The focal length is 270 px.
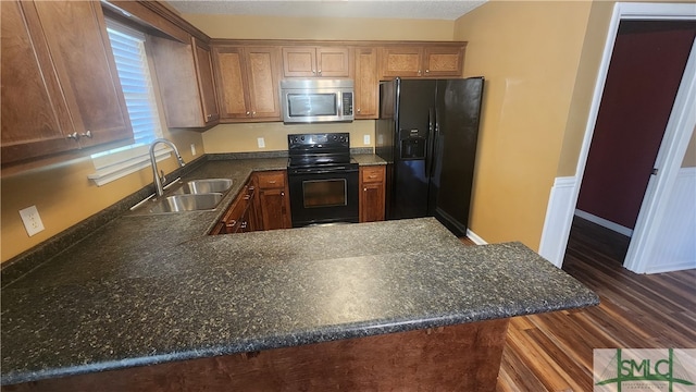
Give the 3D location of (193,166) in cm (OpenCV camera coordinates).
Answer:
(-163, -31, 287)

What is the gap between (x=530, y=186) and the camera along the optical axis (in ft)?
7.60

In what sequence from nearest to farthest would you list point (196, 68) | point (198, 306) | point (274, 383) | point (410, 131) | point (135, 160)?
point (198, 306) → point (274, 383) → point (135, 160) → point (196, 68) → point (410, 131)

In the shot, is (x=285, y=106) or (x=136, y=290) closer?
(x=136, y=290)

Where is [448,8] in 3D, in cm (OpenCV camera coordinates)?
(106, -197, 287)

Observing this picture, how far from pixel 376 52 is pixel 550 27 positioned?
1590 millimetres

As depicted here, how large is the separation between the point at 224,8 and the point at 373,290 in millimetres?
3196

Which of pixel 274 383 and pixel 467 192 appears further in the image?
pixel 467 192

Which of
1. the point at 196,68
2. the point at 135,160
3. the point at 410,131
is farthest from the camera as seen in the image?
the point at 410,131

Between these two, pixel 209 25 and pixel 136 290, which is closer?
pixel 136 290

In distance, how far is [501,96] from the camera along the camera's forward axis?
2559 mm

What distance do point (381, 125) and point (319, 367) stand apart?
2.85 metres

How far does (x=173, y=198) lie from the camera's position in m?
2.06

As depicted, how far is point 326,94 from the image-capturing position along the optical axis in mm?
3010

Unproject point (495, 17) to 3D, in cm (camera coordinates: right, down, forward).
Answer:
(139, -168, 258)

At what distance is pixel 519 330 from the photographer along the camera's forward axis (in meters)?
1.94

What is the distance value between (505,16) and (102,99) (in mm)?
3022

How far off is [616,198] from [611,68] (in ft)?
4.92

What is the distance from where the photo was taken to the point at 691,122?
2043mm

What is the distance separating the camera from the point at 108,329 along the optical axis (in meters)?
0.65

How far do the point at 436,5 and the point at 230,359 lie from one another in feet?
11.1

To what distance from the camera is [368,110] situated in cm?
321

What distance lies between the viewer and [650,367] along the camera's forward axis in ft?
5.40
